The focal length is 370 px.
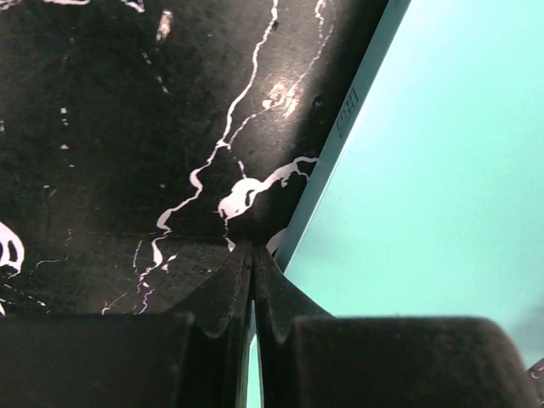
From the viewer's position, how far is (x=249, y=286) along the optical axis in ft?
0.379

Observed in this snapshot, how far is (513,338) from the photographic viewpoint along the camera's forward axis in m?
0.251

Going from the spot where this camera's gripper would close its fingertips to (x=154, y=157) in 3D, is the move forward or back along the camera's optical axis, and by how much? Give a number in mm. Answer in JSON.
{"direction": "back", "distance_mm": 29}

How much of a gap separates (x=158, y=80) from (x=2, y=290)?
4.43 inches

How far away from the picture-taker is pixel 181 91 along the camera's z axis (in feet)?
0.355

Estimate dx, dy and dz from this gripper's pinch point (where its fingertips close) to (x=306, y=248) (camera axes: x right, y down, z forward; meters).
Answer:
(0.023, 0.000, 0.009)

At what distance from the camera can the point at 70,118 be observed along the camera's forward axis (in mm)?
107

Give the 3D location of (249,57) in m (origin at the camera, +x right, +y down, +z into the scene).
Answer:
(-0.007, -0.042, 0.105)

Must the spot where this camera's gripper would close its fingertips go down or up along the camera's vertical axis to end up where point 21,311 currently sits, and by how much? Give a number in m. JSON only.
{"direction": "down", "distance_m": 0.028}

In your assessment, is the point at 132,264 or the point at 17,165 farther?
the point at 132,264

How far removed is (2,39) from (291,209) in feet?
0.341

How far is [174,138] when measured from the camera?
0.383ft

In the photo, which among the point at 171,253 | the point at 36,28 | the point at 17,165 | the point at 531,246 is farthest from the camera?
the point at 531,246

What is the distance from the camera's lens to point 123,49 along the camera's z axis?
3.86 inches

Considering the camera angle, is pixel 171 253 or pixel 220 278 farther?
pixel 171 253

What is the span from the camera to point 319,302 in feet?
0.601

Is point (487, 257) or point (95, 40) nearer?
point (95, 40)

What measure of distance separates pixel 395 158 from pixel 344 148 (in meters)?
0.025

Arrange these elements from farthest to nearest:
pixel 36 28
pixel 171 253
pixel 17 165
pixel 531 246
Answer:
1. pixel 531 246
2. pixel 171 253
3. pixel 17 165
4. pixel 36 28

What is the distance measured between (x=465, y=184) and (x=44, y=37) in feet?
0.503

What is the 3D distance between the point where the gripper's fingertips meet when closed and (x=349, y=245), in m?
0.044

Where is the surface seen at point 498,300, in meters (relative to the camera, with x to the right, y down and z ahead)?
(0.130, 0.056, 0.214)

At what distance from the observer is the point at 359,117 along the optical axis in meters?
0.116

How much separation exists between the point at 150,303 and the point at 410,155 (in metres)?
0.127

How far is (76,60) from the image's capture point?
97 mm

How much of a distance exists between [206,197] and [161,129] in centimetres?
3.1

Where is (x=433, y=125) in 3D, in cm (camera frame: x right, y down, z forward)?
(5.6, -2.7, 13.0)
